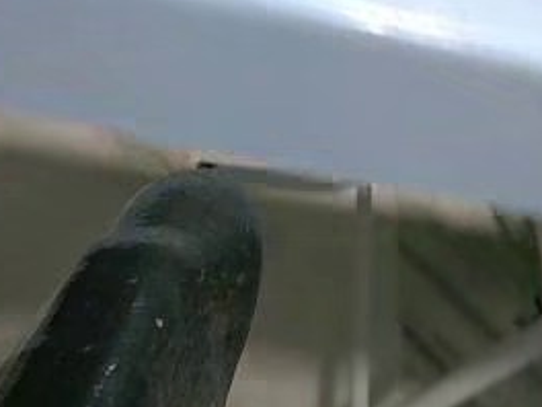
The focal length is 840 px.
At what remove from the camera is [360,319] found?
1001 mm

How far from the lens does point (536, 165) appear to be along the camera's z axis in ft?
0.56

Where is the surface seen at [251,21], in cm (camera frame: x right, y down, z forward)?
(-0.3, -3.4, 15.5)

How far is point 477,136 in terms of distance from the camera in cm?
16.7

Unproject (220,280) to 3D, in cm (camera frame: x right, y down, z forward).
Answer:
(-0.5, 0.8, 8.5)

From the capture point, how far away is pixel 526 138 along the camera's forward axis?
166mm

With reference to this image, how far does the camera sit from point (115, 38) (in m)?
0.16

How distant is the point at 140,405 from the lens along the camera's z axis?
6.5 cm

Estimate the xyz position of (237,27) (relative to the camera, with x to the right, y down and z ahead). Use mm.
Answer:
(-6, -33, 156)

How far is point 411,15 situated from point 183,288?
0.10 meters

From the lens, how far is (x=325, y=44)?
15.6 cm

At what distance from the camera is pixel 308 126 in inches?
6.72

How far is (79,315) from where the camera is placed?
7.0 centimetres

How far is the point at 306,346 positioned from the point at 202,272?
35.71 inches
